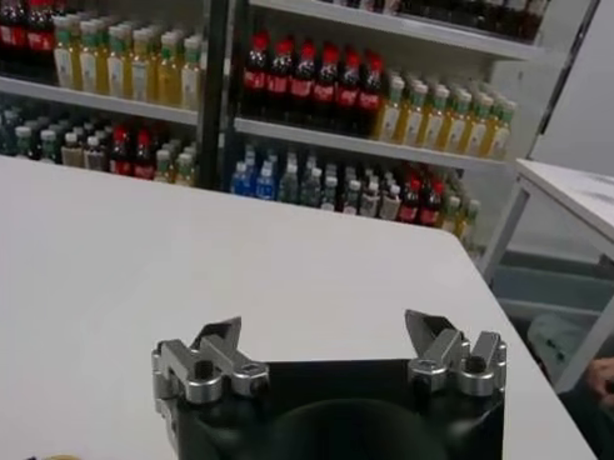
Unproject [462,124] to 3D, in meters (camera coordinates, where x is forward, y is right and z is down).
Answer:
(1.297, 0.489, -0.332)

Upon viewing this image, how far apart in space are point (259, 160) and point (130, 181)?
90.4 centimetres

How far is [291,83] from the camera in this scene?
1255 mm

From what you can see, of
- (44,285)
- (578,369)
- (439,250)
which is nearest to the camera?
(44,285)

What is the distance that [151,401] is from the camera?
0.305 m

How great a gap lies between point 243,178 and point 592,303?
1.887 meters

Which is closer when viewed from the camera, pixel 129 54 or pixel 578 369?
pixel 578 369

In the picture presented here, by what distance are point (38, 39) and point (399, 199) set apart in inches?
46.66

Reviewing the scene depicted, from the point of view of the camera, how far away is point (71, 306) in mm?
375

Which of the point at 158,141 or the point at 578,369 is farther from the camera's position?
the point at 158,141

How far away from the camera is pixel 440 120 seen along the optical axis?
1.292 meters

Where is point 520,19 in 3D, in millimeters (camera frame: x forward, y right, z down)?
(1209, 632, -622)

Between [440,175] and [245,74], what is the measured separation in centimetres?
77.3

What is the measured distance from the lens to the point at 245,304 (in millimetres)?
419

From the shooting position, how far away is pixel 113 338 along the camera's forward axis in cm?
35.1

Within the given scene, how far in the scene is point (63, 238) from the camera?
18.19 inches

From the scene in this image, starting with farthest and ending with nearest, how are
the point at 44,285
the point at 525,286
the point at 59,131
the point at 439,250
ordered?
the point at 525,286 → the point at 59,131 → the point at 439,250 → the point at 44,285

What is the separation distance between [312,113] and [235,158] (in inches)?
11.03

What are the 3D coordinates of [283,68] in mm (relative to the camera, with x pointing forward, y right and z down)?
(1240, -71, -482)

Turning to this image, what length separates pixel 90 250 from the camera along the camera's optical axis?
45.3cm

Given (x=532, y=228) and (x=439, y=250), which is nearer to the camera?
(x=439, y=250)

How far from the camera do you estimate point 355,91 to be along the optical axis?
1266 millimetres

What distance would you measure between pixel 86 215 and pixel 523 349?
0.525m
